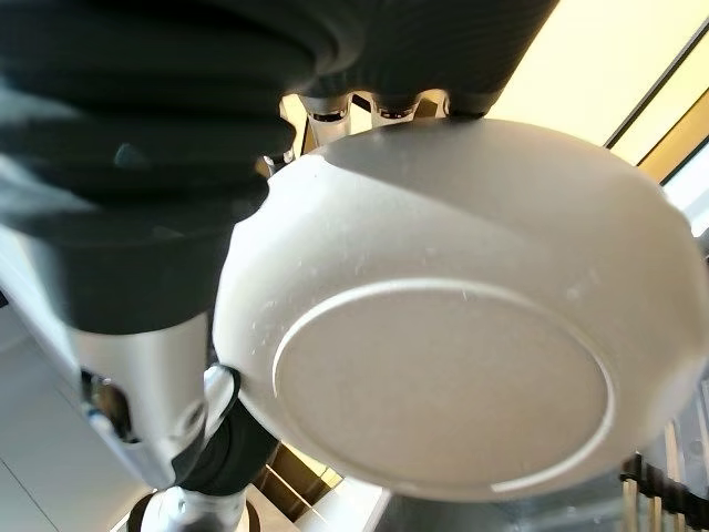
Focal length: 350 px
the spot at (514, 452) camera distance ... 5.1 in
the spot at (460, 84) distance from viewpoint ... 3.1 in
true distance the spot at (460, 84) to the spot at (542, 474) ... 5.3 in
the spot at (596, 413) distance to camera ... 4.1 in
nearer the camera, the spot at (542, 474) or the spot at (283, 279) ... the spot at (283, 279)
